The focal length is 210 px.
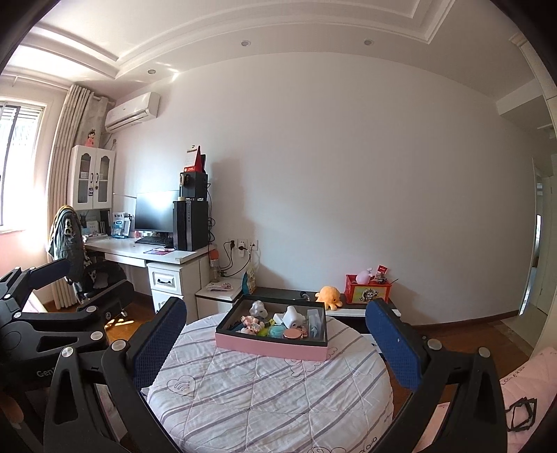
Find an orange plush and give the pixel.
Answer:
[327, 296]

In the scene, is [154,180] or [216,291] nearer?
[216,291]

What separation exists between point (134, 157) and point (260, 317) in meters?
2.281

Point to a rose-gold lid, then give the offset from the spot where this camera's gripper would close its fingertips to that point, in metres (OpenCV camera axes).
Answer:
(292,335), offset (0.043, 0.200, 0.359)

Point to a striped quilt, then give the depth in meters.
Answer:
[261, 394], 0.349 meters

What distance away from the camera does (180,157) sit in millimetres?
1787

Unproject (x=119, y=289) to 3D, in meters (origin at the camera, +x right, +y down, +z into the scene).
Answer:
(-0.106, 0.034, 0.116)

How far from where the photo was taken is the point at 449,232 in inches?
56.91

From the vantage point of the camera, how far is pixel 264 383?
1.249 ft

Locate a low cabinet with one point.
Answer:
(278,293)

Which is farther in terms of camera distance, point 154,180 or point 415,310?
point 154,180

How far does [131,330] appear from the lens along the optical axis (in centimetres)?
146.8

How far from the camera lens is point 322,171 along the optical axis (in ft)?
5.246

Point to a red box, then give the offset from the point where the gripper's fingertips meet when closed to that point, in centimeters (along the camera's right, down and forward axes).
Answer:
(367,294), offset (67.7, 37.3, 130.0)

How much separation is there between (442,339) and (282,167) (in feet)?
7.050

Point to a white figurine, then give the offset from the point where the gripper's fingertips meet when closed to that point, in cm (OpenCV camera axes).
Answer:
(258, 308), offset (-5.0, 18.3, 51.9)

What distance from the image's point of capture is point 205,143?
173.0 centimetres

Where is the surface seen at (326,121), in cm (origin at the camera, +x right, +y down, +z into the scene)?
(42.4, -96.5, 154.4)

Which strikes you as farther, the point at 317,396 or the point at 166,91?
the point at 166,91

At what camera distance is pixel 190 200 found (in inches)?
56.91

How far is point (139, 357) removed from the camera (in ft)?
0.205

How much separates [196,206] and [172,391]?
1.364m

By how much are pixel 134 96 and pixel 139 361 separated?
3071 millimetres
